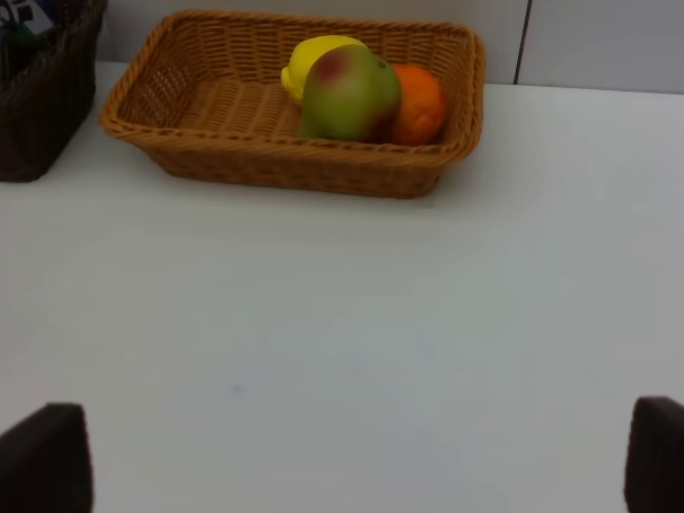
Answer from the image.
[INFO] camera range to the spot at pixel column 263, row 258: 0.530 meters
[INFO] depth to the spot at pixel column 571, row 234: 0.542 meters
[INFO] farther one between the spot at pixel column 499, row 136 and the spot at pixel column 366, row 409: the spot at pixel column 499, row 136
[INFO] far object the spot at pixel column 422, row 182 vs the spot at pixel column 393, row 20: the spot at pixel column 393, row 20
